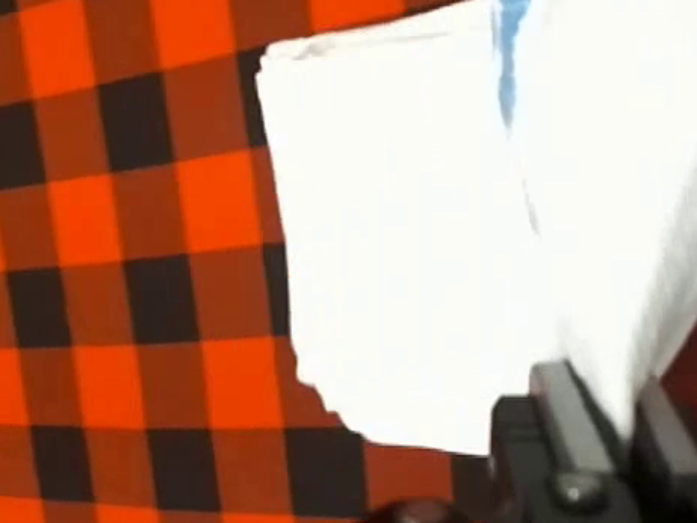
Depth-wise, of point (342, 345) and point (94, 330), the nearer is point (342, 345).
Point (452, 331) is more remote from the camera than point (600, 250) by 26 cm.
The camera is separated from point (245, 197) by 48 cm.
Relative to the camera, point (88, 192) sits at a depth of 53 cm.
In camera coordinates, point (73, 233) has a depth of 54 cm.
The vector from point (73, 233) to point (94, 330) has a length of 5 cm.
